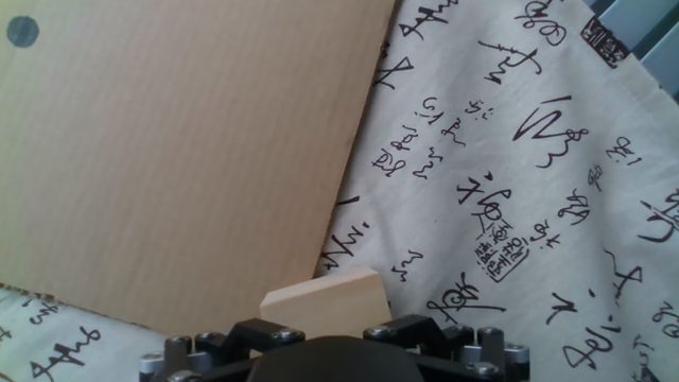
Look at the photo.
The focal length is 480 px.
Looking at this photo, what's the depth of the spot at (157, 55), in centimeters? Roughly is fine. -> That's 31 cm.
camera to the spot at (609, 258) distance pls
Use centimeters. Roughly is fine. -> Its depth is about 29 cm.
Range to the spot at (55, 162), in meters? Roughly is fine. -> 0.30 m or so.
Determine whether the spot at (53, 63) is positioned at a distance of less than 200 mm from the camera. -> no
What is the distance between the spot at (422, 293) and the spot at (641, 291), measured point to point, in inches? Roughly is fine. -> They're about 5 in apart.
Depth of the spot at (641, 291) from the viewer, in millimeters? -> Around 291 mm.
